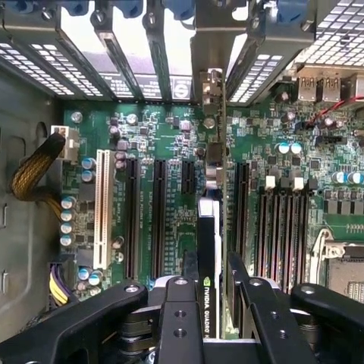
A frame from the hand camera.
| distance between the large green motherboard at 167,152 and point 151,142 | 1.4 cm. |
| the large green motherboard at 167,152 distance to camera | 22.8 cm. |
| viewer distance to point 151,142 | 22.8 cm. |
| point 163,260 camera range | 22.7 cm. |
| point 94,111 distance from lens | 22.9 cm. |
| closer to camera (point 127,109 vs point 6,234) | Point 6,234. |
